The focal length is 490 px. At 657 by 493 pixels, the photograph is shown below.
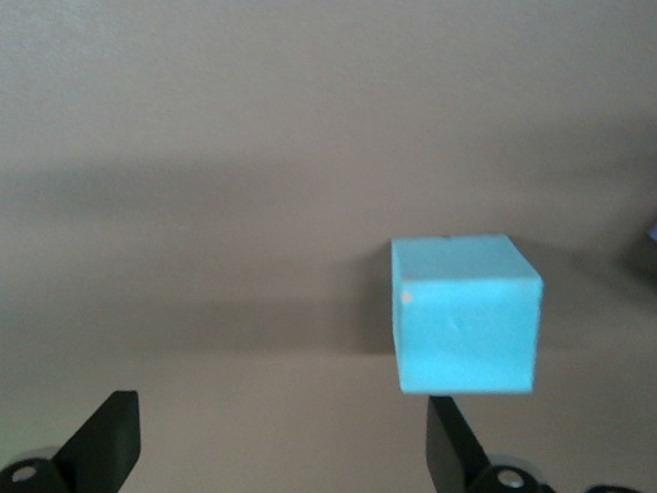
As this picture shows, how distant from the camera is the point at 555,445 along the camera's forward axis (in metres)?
0.31

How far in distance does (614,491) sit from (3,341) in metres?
0.34

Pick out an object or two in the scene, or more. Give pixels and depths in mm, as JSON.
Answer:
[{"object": "blue block", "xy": [464, 315], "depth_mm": 220}]

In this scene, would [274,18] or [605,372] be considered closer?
[274,18]

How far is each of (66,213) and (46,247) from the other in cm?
2.7

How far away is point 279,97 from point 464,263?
12.6 cm

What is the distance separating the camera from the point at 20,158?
0.27 meters

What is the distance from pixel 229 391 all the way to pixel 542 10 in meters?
0.28

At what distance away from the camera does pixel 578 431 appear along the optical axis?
0.31 metres

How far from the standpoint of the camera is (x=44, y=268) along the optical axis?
0.960 ft

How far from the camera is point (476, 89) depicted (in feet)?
0.81

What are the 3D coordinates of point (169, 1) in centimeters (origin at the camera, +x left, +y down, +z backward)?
(8.0, -12.3, -24.0)

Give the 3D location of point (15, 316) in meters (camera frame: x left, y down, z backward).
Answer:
(0.199, 0.045, -0.305)

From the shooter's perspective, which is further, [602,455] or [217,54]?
[602,455]

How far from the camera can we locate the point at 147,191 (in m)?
0.27

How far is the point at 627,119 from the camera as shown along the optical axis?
9.79 inches

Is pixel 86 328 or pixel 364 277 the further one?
pixel 86 328

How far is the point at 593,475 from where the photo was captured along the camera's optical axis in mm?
317
